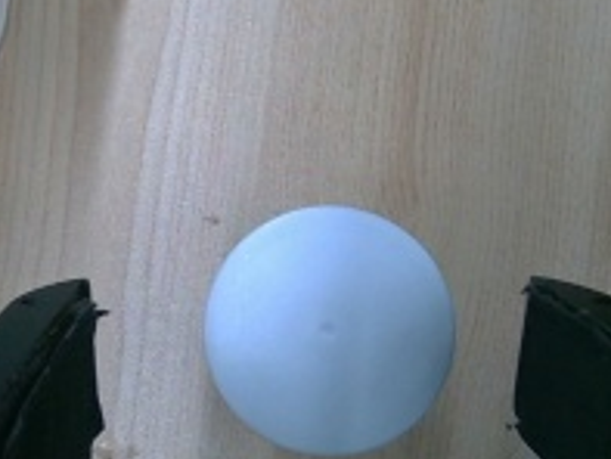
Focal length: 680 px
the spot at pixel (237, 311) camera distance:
11.0 cm
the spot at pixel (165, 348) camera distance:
16.0 cm
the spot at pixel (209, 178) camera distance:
16.4 cm
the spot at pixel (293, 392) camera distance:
10.8 cm
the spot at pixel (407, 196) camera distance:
16.3 cm
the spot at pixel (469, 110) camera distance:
16.5 cm
